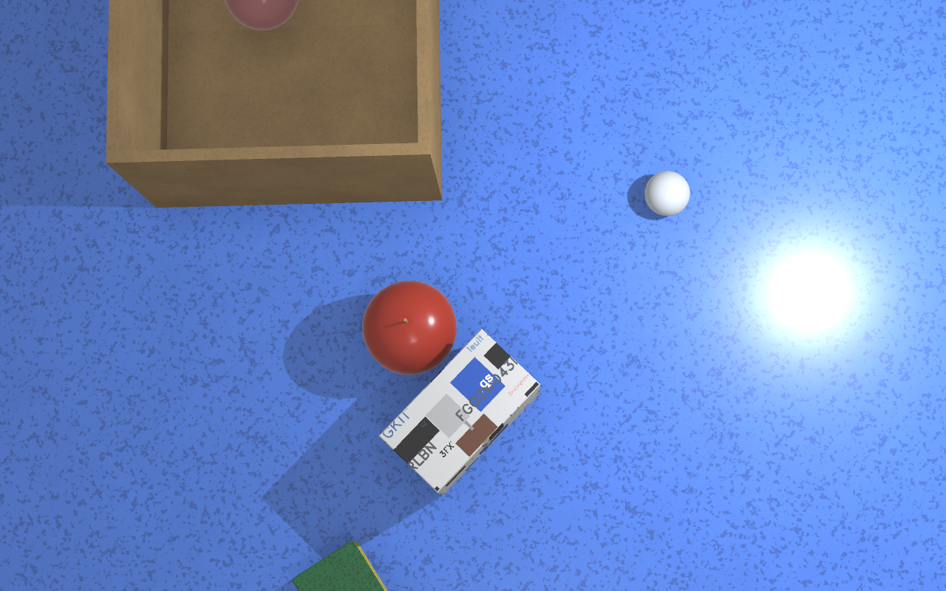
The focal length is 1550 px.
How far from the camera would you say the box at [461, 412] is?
Roughly 1.29 meters

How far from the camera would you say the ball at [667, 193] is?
Roughly 1.35 meters

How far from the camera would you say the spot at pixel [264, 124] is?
Roughly 1.41 meters

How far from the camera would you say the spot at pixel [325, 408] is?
Roughly 1.38 meters

